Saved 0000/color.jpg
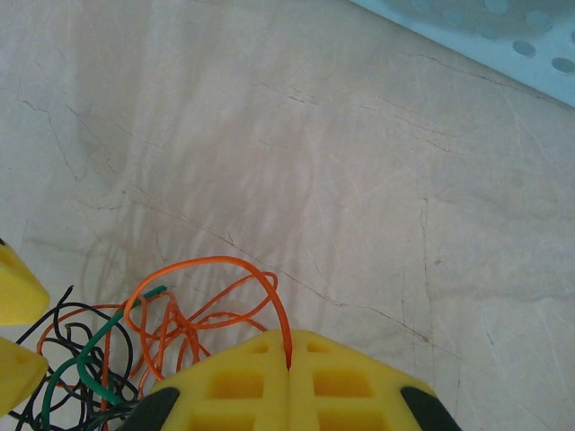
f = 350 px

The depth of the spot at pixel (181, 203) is 18.8 centimetres.
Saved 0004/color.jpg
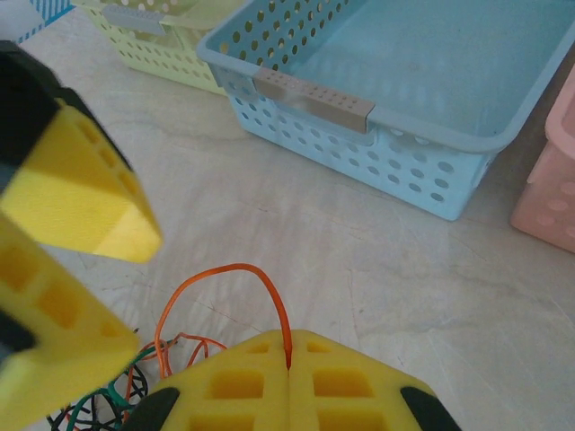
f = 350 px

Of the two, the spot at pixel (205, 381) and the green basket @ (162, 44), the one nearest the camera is the spot at pixel (205, 381).
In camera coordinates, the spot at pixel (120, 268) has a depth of 26.2 centimetres.
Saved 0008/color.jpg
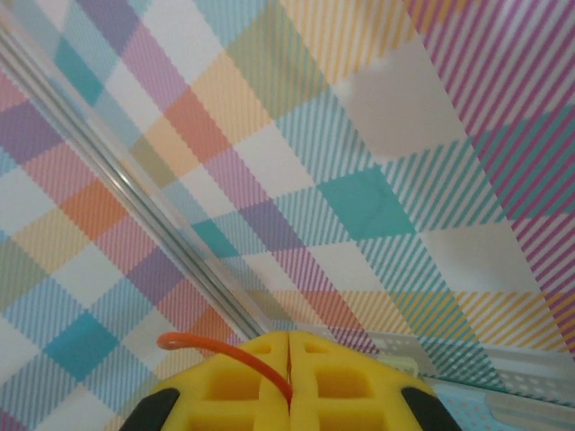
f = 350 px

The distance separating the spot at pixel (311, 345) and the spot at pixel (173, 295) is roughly 71.0 centimetres.
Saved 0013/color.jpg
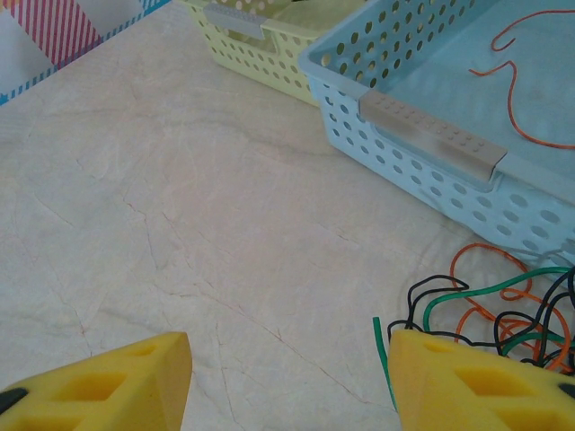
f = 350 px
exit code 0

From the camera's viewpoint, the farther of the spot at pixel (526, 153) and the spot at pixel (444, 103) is the spot at pixel (444, 103).
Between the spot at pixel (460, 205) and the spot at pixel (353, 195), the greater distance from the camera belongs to the spot at pixel (353, 195).
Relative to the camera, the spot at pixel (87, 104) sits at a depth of 43.6 centimetres.
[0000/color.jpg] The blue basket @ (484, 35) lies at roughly 13.5 centimetres from the camera.
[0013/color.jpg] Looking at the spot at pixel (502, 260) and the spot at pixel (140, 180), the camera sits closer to the spot at pixel (502, 260).
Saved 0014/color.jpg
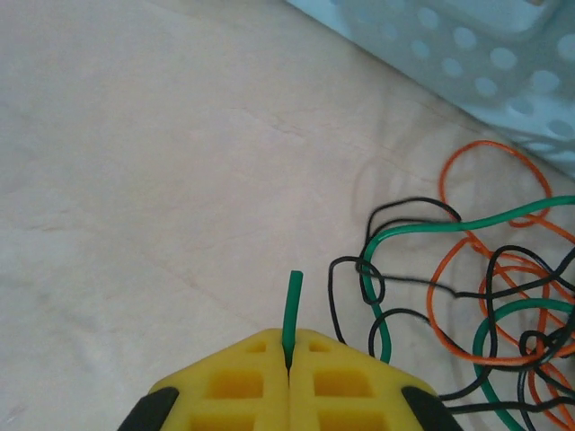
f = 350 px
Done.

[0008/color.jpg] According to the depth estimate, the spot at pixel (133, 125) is 56.5 centimetres from the camera.
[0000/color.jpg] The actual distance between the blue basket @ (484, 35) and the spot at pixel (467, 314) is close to 10.9 centimetres.
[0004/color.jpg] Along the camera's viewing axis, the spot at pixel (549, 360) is 17.8 centimetres out.
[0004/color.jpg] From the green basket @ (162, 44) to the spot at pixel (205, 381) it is 33.1 centimetres.
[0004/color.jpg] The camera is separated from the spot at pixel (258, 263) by 24.1 centimetres.
